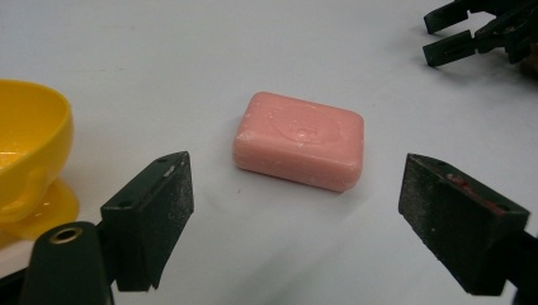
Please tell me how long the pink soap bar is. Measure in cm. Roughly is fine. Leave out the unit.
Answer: 7
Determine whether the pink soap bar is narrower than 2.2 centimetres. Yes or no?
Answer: No
